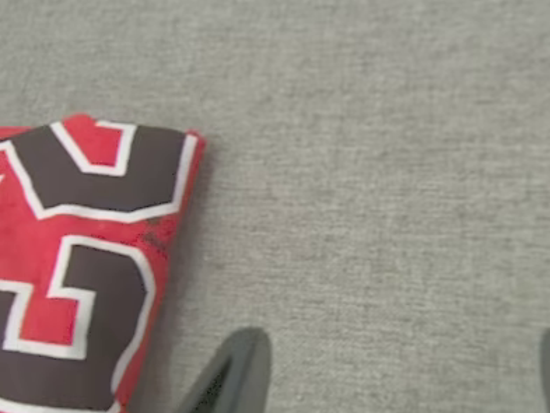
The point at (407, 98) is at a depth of 17.3 centimetres.
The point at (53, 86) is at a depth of 23.3 centimetres.
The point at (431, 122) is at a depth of 16.6 centimetres.
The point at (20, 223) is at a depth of 17.9 centimetres.
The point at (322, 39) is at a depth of 19.3 centimetres.
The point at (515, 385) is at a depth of 13.4 centimetres.
